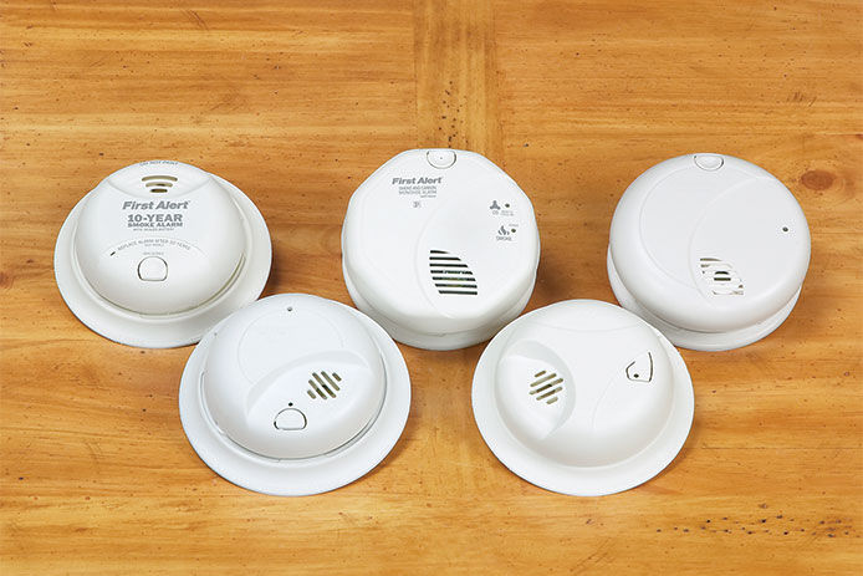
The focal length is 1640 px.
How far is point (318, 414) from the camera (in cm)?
99.1
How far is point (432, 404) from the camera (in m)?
1.052
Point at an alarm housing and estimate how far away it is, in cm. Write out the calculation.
Position in the image: (294, 396)
Opposite edges: (182, 408), (408, 383)
Size in the image = √((408 − 182)² + (408 − 383)²) = 227 px
Actual size ≈ 13.9 cm
Distance from the camera = focal length × actual size ÷ size in the image = 1640 × 13.9 ÷ 227 = 100.4 cm
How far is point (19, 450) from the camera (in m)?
1.029
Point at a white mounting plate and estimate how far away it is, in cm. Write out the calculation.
Position in the image: (296, 468)
Opposite edges: (189, 441), (406, 416)
Size in the image = √((406 − 189)² + (441 − 416)²) = 218 px
Actual size ≈ 13.5 cm
Distance from the camera = focal length × actual size ÷ size in the image = 1640 × 13.5 ÷ 218 = 101.6 cm
